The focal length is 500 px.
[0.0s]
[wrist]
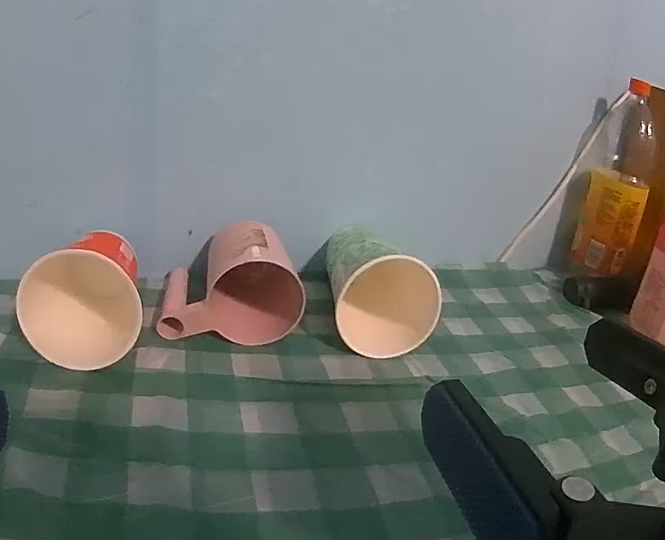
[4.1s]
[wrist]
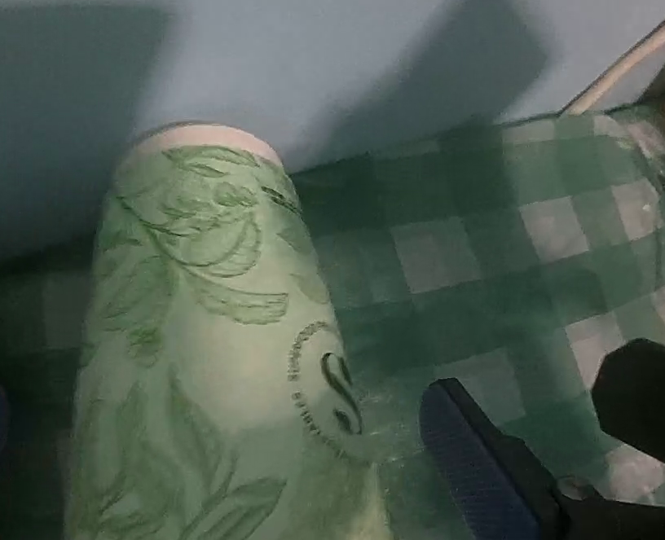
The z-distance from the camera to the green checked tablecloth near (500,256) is 21.6 centimetres.
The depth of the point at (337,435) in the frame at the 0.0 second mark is 31.7 centimetres.
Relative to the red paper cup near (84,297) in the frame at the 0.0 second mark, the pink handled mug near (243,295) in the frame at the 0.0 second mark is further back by 8.0 centimetres.
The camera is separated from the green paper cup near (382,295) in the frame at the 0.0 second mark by 42.3 centimetres.
